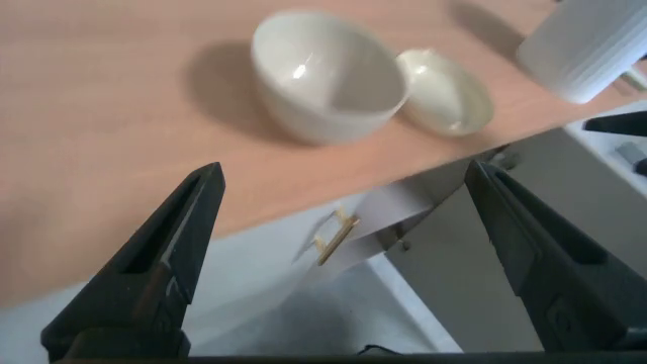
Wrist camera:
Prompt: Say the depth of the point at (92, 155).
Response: 9.2in

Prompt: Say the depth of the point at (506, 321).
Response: 29.9in

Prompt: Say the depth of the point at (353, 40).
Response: 13.2in

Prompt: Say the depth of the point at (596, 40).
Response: 19.1in

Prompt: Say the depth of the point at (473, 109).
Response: 17.0in

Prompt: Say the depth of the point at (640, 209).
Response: 19.7in

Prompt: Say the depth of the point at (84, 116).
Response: 9.8in

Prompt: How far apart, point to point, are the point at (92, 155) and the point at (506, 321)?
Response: 34.0in

